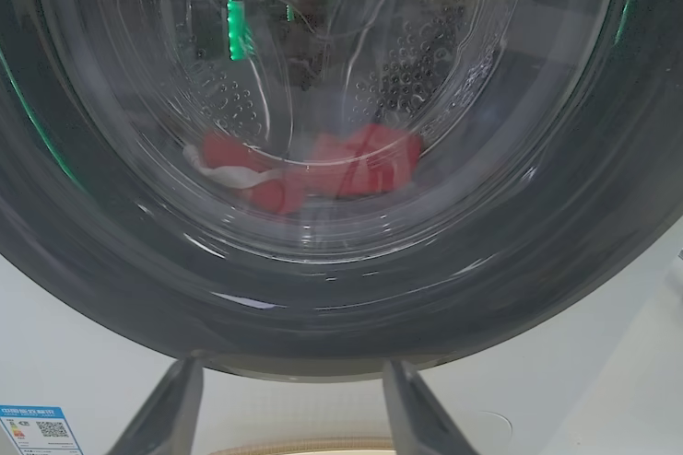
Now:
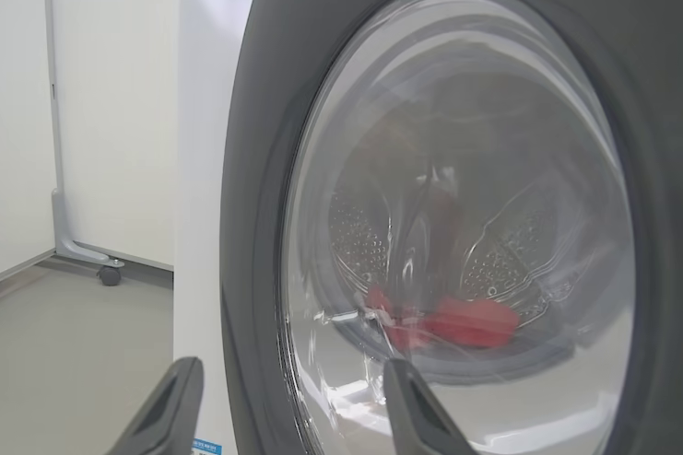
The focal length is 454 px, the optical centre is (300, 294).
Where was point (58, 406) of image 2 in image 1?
out of view
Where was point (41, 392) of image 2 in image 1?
out of view
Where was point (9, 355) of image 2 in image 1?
out of view
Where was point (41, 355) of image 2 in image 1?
out of view
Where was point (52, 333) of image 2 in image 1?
out of view
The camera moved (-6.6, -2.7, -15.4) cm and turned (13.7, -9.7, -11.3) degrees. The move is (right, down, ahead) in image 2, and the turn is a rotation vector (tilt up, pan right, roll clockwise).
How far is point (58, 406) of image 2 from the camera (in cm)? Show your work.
In image 1: out of view, so can't triangulate
Depth by eye ≈ 72.3 cm
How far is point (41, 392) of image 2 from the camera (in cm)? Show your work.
In image 1: out of view, so can't triangulate
Depth by eye ≈ 74.3 cm
